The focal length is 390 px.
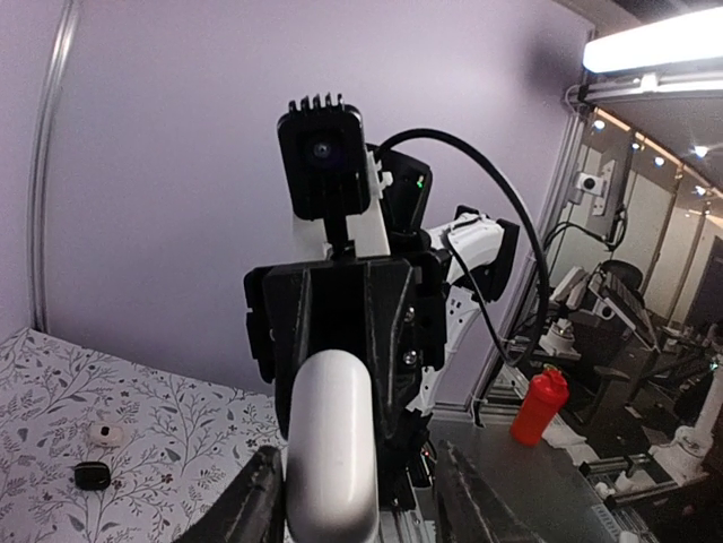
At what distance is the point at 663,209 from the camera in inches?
136.31

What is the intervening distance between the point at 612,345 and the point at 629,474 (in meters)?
1.303

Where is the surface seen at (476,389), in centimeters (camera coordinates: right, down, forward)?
(27.0, 28.2, 82.3)

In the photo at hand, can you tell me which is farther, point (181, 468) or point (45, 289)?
point (45, 289)

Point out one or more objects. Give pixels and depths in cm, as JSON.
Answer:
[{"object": "case", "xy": [331, 447], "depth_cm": 9.1}]

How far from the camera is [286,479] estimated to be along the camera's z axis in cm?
9.0

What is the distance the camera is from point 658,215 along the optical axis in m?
3.482

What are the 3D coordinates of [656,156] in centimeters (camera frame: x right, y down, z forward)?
(335.5, -122.9, 330.4)

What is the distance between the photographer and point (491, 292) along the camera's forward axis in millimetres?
516

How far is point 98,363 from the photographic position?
0.626 metres

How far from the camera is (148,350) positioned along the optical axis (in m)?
0.718

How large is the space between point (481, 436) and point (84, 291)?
90.2cm

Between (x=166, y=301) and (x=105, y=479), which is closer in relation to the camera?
(x=105, y=479)

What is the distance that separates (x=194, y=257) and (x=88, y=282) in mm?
258

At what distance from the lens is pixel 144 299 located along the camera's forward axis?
2.256ft

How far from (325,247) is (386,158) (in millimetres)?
88

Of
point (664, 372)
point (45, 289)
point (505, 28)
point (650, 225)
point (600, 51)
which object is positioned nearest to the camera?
point (600, 51)

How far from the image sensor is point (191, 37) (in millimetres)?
559
